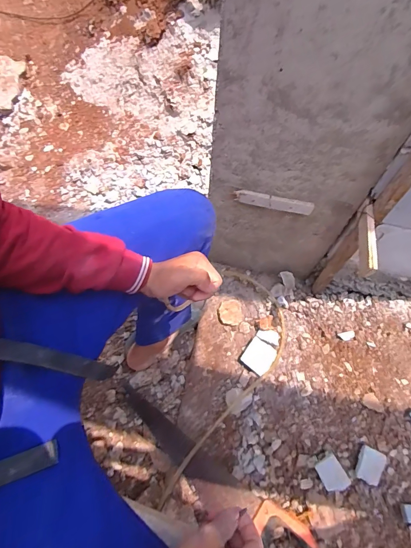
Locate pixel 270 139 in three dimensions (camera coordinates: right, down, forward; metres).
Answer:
(0.112, -0.234, 0.538)

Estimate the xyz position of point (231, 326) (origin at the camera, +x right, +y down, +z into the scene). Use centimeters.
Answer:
(7.2, 12.9, 97.7)

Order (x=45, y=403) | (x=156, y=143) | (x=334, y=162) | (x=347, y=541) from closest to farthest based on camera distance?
(x=45, y=403), (x=334, y=162), (x=347, y=541), (x=156, y=143)

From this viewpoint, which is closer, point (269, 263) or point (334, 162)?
point (334, 162)

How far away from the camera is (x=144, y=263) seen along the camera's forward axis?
485mm

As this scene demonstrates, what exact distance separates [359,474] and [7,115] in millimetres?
1508

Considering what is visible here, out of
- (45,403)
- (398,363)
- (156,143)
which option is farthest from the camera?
(156,143)

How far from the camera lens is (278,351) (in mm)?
924

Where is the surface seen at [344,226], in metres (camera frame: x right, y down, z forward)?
(0.308, -0.113, 0.732)

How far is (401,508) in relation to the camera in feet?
2.54

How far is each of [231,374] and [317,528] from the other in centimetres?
32.2

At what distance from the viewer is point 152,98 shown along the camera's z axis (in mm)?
1107

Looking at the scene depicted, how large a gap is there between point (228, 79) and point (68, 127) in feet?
3.10

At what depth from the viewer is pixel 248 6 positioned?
0.35m

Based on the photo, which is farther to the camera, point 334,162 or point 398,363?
point 398,363

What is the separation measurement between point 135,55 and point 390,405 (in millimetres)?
1269

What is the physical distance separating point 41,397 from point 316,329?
69.2 cm

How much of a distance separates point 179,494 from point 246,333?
1.218ft

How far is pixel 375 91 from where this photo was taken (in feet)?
1.37

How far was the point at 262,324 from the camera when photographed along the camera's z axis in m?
0.95

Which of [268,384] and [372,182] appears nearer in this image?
[372,182]

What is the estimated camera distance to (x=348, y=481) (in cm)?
79.8

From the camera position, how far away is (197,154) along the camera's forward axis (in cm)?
109.9
